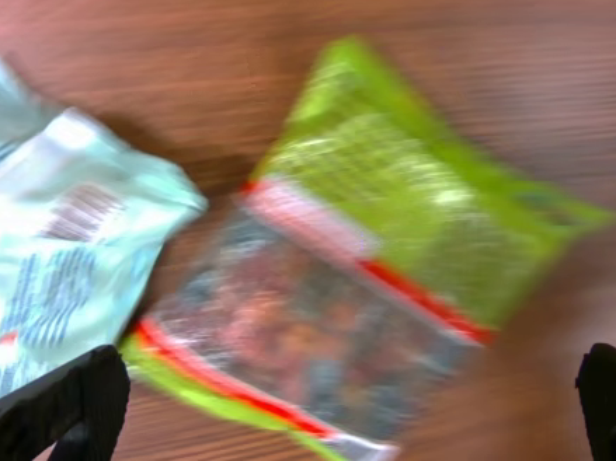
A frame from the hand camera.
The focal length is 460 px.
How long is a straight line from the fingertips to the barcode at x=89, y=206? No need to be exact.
Approximately 10 centimetres.
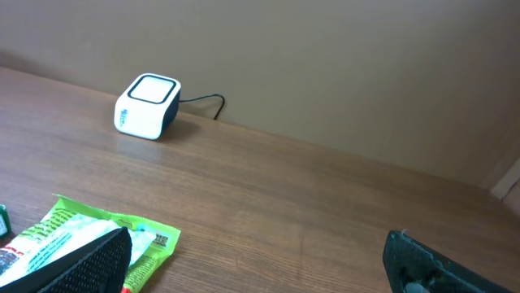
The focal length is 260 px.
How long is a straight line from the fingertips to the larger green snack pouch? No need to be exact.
Approximately 23 centimetres.
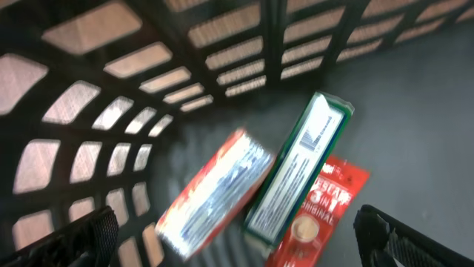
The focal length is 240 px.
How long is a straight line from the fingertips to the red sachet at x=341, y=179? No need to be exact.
Approximately 9 centimetres.
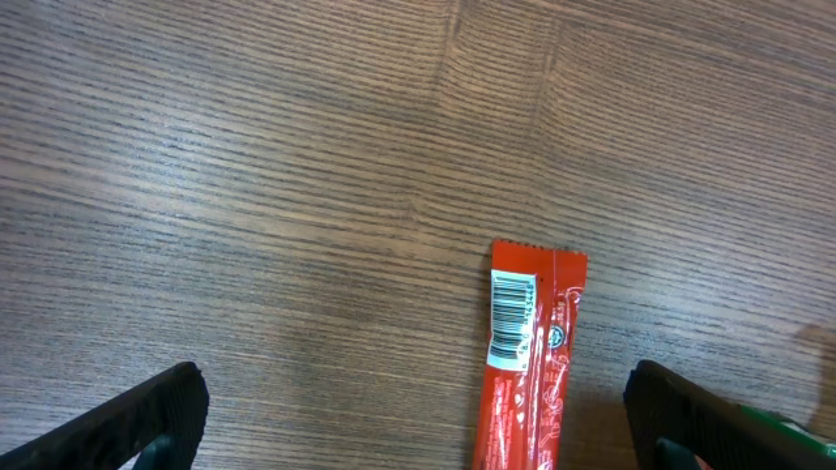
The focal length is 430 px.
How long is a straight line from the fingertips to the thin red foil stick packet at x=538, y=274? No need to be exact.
Approximately 7 centimetres.
